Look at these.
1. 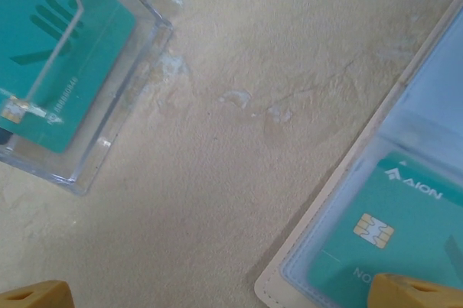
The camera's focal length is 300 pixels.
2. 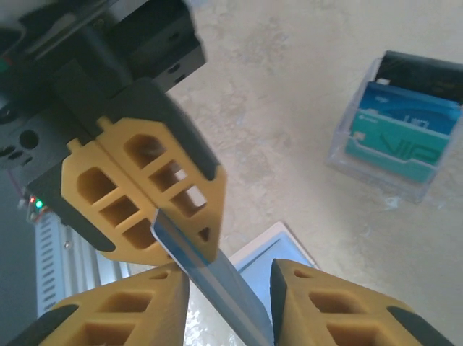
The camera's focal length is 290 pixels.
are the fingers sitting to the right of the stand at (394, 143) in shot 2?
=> No.
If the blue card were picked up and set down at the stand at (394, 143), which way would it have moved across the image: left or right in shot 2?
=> Right.
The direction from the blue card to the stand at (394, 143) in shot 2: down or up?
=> Up.
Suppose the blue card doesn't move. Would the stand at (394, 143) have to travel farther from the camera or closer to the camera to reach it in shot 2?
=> Closer.
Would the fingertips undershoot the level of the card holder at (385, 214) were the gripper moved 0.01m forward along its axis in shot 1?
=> Yes.
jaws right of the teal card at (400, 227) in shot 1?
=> No.
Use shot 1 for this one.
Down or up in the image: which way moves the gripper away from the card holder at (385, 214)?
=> Down.
